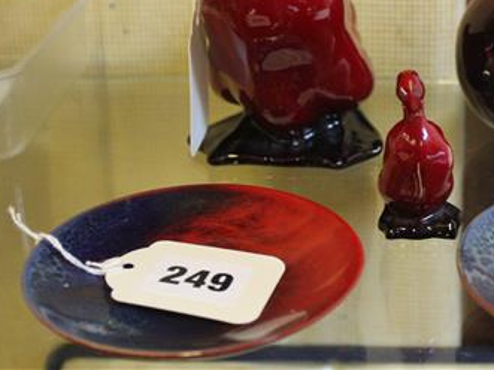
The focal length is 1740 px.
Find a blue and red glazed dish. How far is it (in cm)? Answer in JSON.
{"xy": [193, 223], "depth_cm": 66.6}
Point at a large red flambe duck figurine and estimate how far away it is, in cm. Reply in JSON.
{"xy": [276, 8], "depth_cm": 68.6}
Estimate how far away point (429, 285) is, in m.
0.65
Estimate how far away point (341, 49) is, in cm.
71.0
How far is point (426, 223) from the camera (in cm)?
67.3
